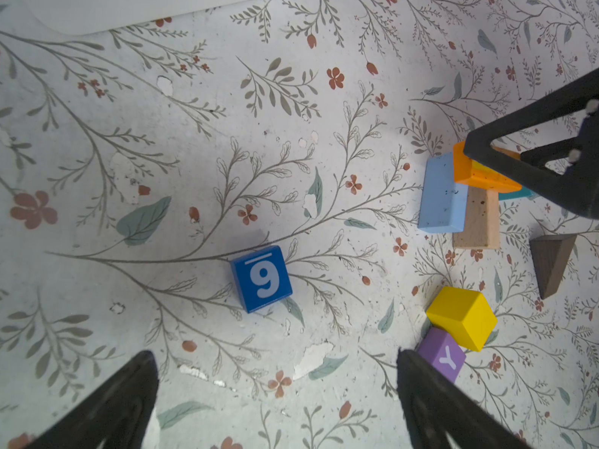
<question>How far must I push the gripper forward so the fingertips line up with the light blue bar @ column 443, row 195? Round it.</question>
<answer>13cm or so.</answer>
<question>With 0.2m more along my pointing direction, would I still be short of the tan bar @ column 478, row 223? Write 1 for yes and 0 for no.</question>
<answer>0</answer>
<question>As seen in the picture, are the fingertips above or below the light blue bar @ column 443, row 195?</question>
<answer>In the picture, the fingertips are below the light blue bar @ column 443, row 195.</answer>
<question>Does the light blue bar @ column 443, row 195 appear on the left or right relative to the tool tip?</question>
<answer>Confirmed: right.</answer>
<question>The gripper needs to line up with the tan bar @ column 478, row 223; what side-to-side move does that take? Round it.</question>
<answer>My estimate is 17cm right.</answer>
